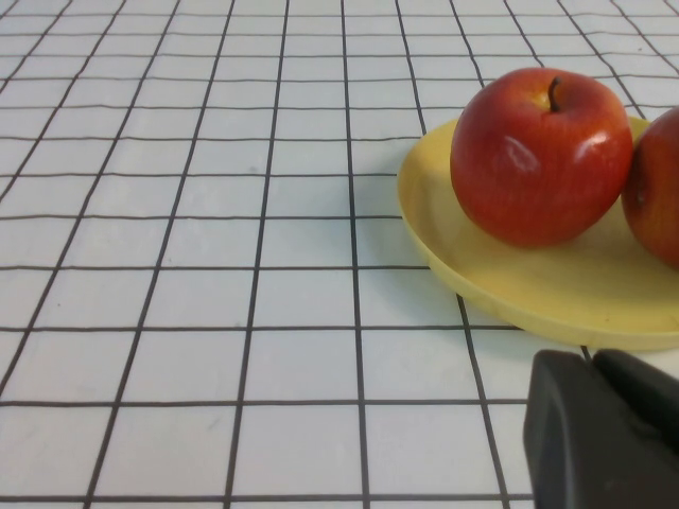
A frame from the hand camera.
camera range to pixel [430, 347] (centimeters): 27
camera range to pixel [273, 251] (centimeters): 32
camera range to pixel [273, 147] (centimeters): 39
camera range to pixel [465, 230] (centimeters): 33
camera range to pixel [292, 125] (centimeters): 41
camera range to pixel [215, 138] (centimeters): 40
